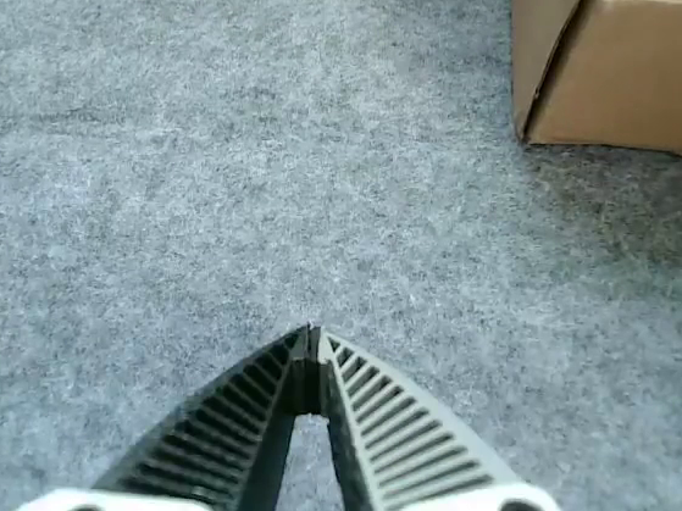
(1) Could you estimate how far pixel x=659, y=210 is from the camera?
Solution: 6.5 inches.
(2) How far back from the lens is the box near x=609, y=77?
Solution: 5.6 inches.
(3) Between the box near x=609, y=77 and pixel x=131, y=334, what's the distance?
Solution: 5.9 inches.
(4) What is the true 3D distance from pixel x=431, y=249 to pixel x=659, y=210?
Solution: 2.7 inches.
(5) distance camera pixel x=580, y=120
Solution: 6.3 inches.
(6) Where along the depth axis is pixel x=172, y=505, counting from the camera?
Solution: 2.8 inches.
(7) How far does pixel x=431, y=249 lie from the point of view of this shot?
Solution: 6.5 inches.
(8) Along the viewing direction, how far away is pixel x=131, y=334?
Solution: 6.4 inches.
